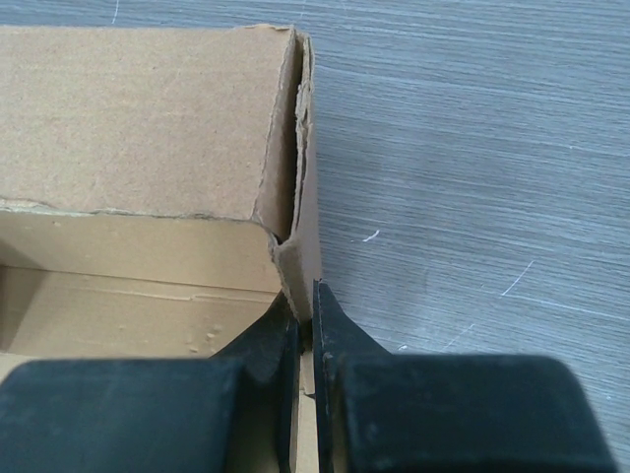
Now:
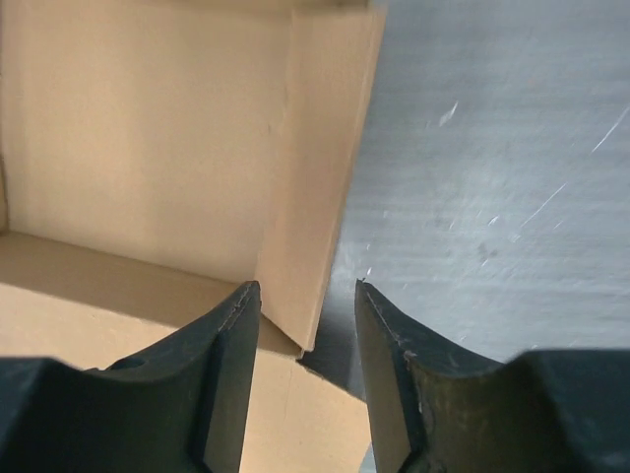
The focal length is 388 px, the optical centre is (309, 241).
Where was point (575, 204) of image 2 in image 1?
[483, 346]
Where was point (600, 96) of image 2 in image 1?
[506, 248]
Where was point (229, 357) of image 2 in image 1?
on the gripper
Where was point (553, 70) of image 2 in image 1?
[467, 217]
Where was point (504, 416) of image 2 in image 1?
on the gripper
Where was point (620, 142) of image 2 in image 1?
[524, 293]
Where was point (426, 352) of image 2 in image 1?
on the gripper
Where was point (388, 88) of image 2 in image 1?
[323, 202]
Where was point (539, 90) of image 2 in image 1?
[454, 231]
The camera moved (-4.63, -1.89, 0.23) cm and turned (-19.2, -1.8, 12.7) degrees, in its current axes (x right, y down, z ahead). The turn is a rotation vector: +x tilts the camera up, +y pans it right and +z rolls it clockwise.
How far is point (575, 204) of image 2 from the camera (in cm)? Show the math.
In image 1: (483, 346)
Lens distortion: small
Corrected for the turn = (483, 346) rotated by (19.2, 1.8, -12.7) degrees = (499, 173)
Disparity in x = 499 - 575 = -76 px
Pixels from centre = 499 - 309 = 190 px
Depth = (focal length * move right - pixels from centre * move ahead) / disparity = (388 * (-4.63) - 190 * 0.23) / (-76) = (-1796.44 - 43.7) / (-76) = -1840.14 / (-76) = 24.2 cm
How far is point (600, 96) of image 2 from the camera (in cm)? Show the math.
In image 1: (506, 248)
Lens distortion: small
Corrected for the turn = (506, 248) rotated by (19.2, 1.8, -12.7) degrees = (518, 63)
Disparity in x = 518 - 600 = -82 px
Pixels from centre = 518 - 309 = 209 px
Depth = (focal length * move right - pixels from centre * move ahead) / disparity = (388 * (-4.63) - 209 * 0.23) / (-82) = (-1796.44 - 48.07) / (-82) = -1844.51 / (-82) = 22.5 cm
